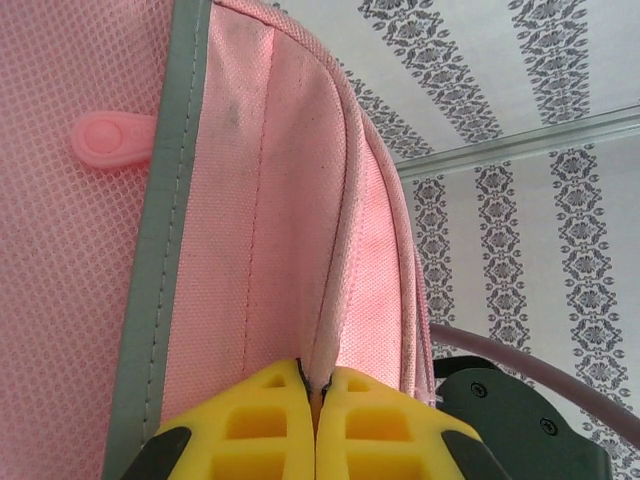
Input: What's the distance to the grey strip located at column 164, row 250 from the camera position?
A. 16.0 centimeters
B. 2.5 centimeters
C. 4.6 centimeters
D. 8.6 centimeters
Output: D
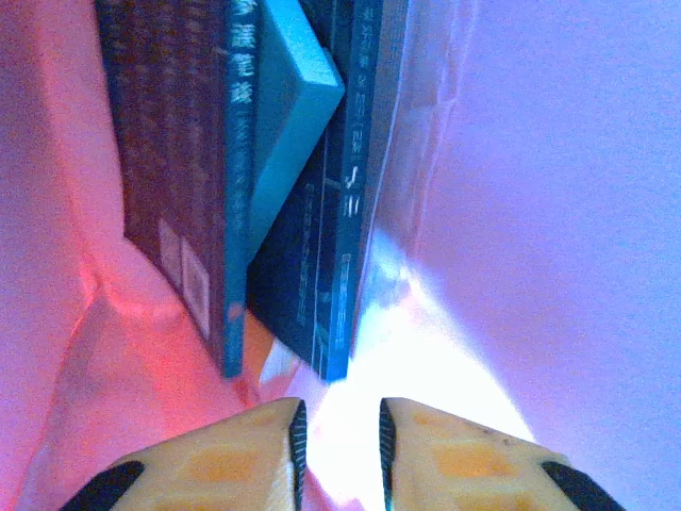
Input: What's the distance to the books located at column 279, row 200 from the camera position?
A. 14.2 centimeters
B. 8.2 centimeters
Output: A
